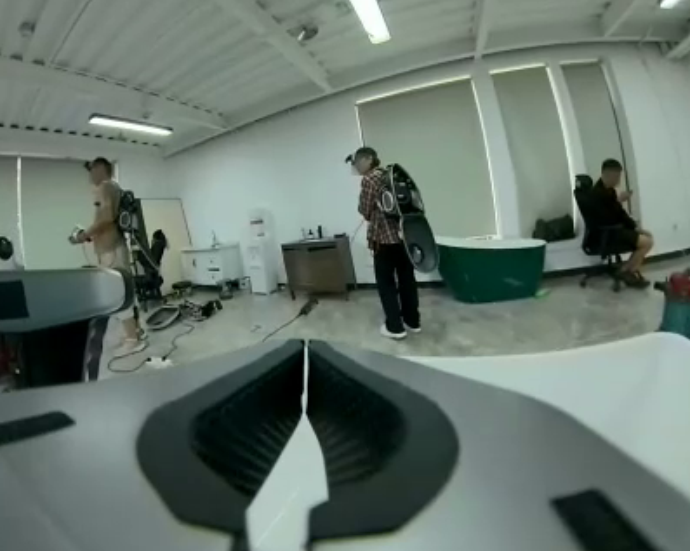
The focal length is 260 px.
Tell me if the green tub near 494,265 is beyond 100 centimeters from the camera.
Yep
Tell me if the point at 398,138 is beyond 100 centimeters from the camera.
Yep
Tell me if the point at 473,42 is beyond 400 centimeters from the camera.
Nope
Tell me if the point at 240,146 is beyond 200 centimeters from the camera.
Yep
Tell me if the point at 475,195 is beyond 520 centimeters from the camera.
Nope
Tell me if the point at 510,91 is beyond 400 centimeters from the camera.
Nope
